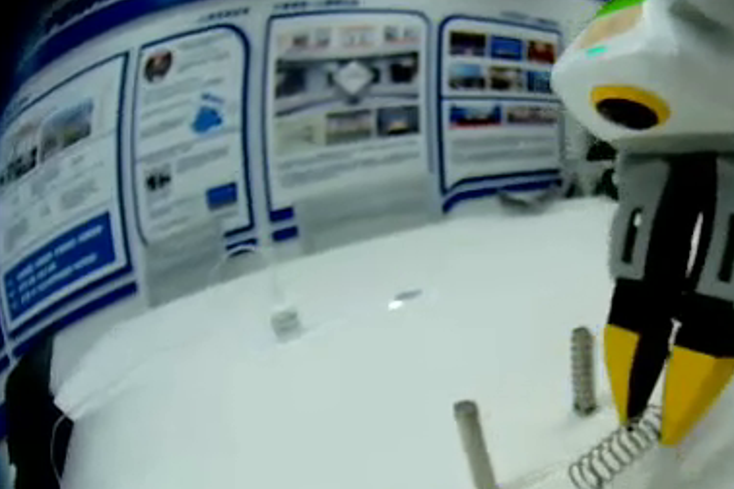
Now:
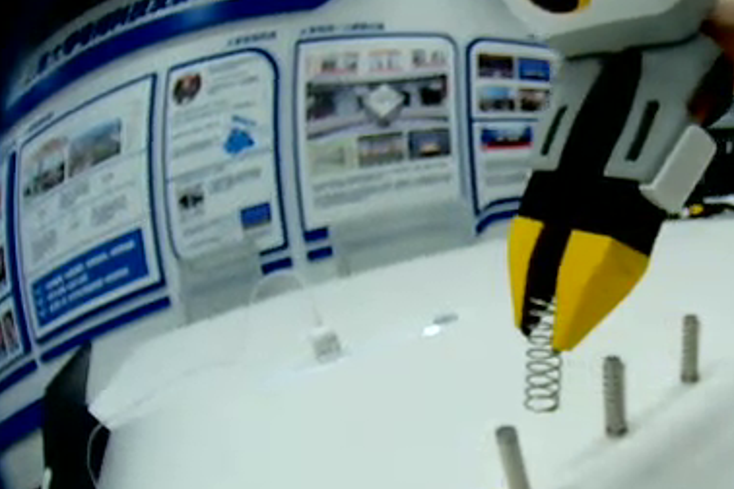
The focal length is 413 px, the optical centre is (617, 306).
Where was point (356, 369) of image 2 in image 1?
[323, 349]
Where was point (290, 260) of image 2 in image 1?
[255, 241]
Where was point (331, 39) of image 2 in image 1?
[303, 15]
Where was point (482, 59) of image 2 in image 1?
[454, 36]
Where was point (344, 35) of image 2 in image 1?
[317, 11]
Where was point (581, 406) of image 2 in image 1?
[548, 380]
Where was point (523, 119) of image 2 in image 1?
[493, 97]
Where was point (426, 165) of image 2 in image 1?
[394, 143]
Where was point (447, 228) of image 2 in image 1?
[413, 205]
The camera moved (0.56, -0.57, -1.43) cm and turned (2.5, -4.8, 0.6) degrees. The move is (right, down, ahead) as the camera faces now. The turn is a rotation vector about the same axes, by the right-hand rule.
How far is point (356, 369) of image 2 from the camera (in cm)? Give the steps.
Same point in image 1: (323, 349)
Lens distortion: too large to triangulate
Estimated depth: about 37.9 cm
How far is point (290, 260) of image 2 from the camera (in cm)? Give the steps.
Same point in image 1: (255, 241)
Lens distortion: too large to triangulate
Estimated depth: about 154.3 cm
